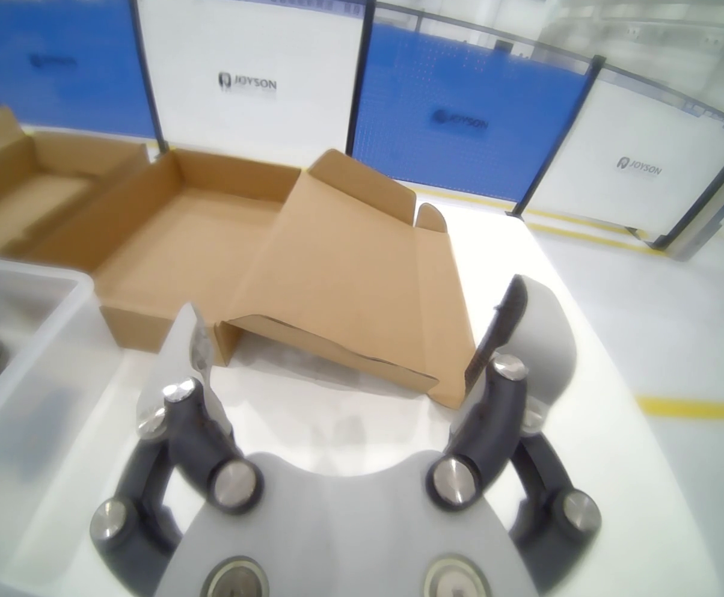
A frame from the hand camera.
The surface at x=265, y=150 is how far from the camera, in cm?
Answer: Around 226.2 centimetres
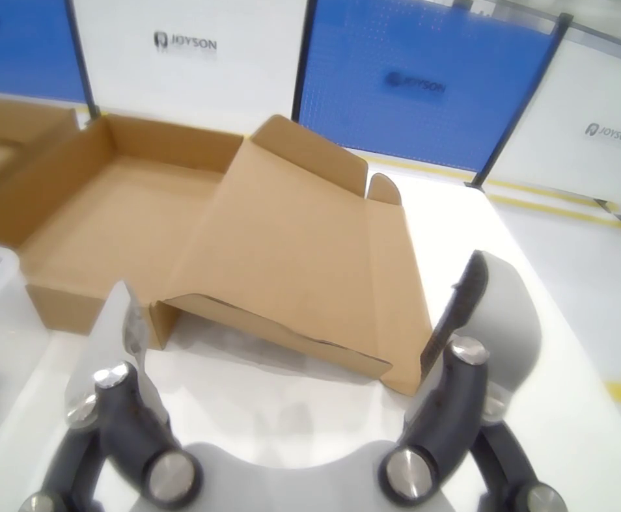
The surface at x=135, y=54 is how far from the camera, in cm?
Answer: Around 203.1 centimetres
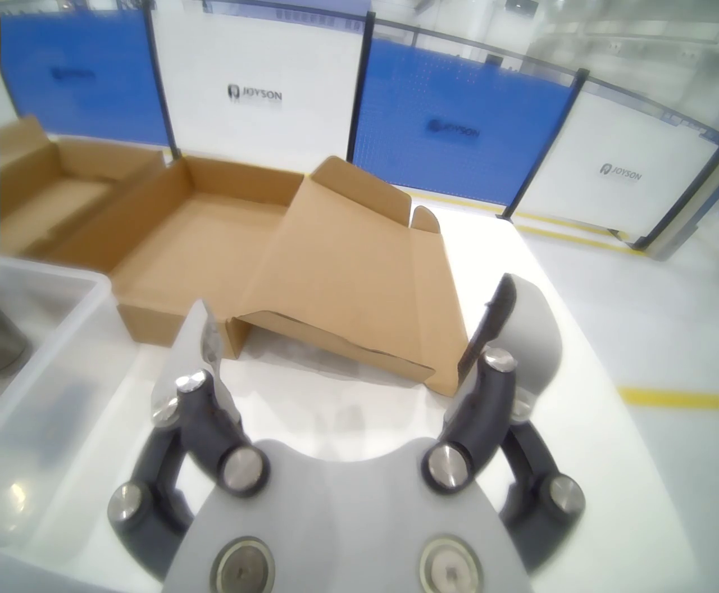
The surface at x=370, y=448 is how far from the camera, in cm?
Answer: Around 24.5 centimetres
